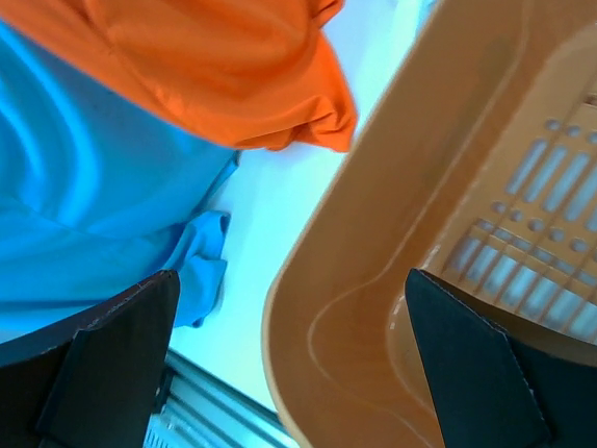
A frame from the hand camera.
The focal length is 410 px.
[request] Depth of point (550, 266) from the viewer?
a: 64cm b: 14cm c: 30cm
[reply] c
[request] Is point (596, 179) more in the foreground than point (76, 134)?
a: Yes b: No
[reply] a
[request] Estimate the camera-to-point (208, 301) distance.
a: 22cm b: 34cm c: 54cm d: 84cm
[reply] c
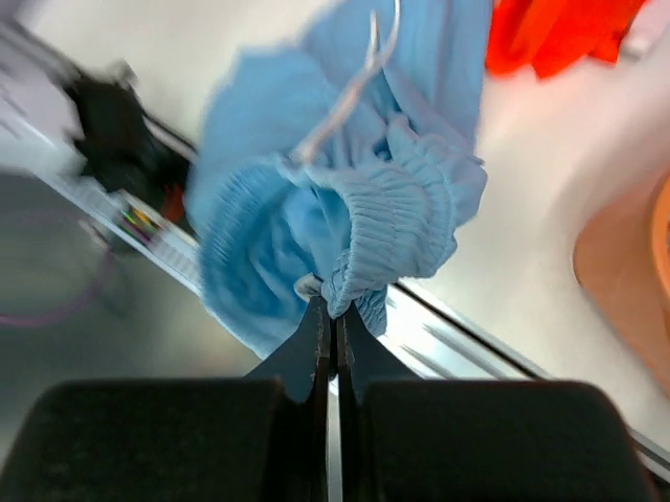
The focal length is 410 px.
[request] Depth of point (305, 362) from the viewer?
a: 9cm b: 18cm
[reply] a
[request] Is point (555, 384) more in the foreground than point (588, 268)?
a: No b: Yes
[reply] b
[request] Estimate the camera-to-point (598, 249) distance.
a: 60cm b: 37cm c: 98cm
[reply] b
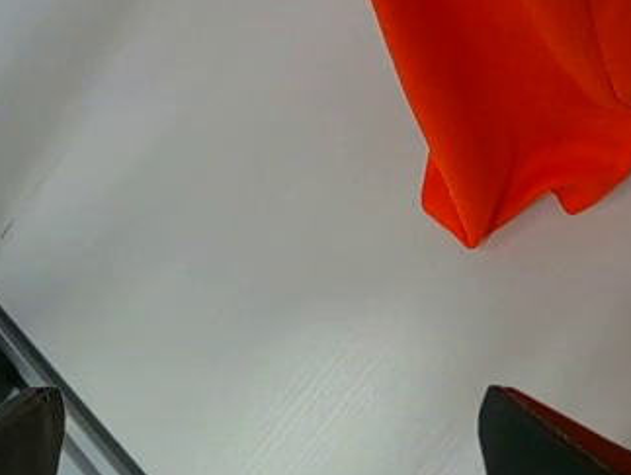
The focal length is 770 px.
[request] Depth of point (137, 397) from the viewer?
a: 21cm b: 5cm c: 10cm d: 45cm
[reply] d
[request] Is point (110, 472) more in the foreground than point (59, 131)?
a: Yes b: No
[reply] a
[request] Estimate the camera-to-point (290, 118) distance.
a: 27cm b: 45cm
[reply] b
